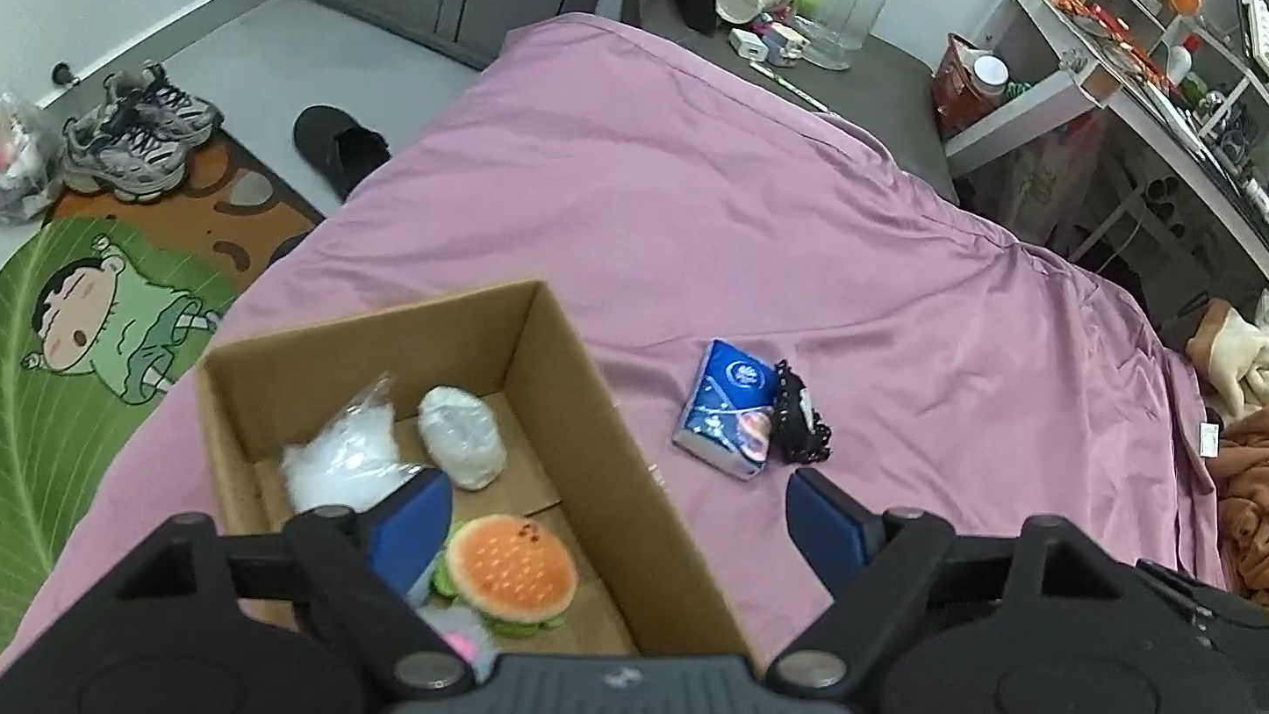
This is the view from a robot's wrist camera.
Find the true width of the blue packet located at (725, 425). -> about 5 centimetres
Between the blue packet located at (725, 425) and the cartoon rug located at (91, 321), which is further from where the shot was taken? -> the cartoon rug
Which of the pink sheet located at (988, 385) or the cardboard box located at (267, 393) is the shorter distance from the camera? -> the cardboard box
